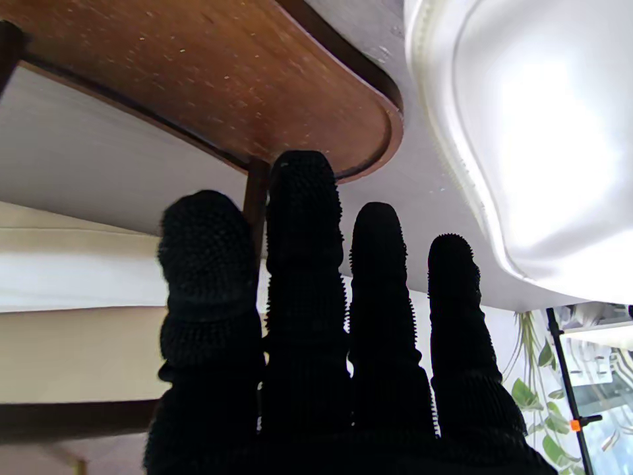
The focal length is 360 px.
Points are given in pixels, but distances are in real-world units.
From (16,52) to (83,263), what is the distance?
22.2 cm

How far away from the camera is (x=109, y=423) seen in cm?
14.3

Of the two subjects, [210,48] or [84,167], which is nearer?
[210,48]

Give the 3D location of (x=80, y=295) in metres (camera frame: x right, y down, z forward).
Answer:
(-0.202, 0.050, 0.339)

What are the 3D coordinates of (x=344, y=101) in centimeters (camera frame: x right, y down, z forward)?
(1.6, -7.4, 19.3)

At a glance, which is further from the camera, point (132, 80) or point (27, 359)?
point (27, 359)

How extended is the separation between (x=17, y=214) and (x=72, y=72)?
8.21 inches

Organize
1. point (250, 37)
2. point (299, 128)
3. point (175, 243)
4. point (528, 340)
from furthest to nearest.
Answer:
point (528, 340)
point (299, 128)
point (250, 37)
point (175, 243)

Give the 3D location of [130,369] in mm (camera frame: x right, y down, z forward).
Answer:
(-164, 117, 345)

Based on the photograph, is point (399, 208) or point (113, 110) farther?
point (399, 208)

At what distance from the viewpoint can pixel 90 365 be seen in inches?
13.08

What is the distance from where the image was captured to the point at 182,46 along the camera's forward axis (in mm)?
168

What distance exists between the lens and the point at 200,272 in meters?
0.082

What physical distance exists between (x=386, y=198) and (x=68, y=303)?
28.4cm

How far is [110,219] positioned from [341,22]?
292 mm

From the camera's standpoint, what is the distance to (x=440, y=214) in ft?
1.077

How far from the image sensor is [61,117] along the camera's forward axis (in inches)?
8.88

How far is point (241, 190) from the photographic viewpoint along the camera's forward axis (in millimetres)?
298

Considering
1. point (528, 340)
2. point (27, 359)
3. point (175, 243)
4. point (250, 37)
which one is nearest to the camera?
point (175, 243)

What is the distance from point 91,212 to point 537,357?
3.091 feet

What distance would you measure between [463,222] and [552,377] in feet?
2.470

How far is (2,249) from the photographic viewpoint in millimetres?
323

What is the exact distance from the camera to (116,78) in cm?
18.8
